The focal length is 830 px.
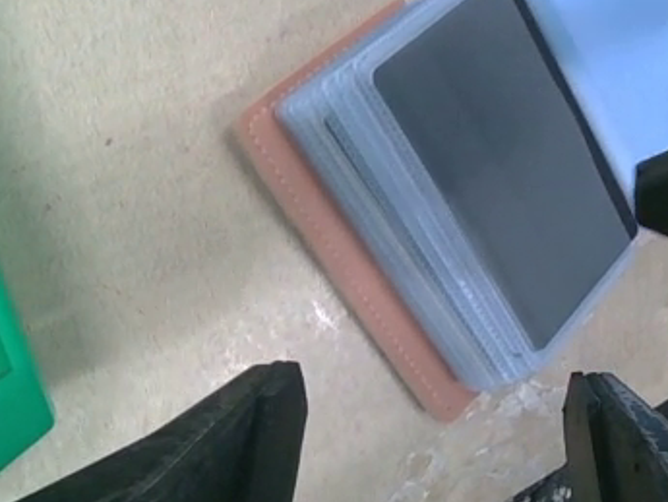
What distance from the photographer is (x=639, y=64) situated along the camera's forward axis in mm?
229

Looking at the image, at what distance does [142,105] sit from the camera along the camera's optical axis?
0.20 metres

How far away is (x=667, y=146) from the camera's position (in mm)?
238

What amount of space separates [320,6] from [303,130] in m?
0.04

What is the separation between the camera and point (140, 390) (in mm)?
213

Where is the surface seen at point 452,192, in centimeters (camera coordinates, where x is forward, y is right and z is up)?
(20.3, 2.9, 1.4)

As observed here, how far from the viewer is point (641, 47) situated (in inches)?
8.99

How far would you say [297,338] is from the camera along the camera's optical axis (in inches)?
8.84

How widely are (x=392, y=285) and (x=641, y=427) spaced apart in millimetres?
126

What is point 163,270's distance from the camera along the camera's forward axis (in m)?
0.21

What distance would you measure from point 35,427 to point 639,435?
0.12 metres

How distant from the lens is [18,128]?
196 millimetres

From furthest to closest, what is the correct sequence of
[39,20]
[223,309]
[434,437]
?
[434,437], [223,309], [39,20]

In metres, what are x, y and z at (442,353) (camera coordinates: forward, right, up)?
(0.232, 0.031, -0.029)

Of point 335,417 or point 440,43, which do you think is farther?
point 335,417

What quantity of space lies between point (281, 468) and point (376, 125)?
0.293 ft

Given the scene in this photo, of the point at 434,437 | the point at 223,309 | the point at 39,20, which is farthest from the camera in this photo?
the point at 434,437

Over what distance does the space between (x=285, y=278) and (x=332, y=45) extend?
0.06 m

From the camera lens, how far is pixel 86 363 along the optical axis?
20.8cm

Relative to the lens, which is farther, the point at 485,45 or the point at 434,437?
the point at 434,437

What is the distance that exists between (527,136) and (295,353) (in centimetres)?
8.4

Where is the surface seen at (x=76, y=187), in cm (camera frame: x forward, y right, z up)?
(20.2, -5.7, 1.5)
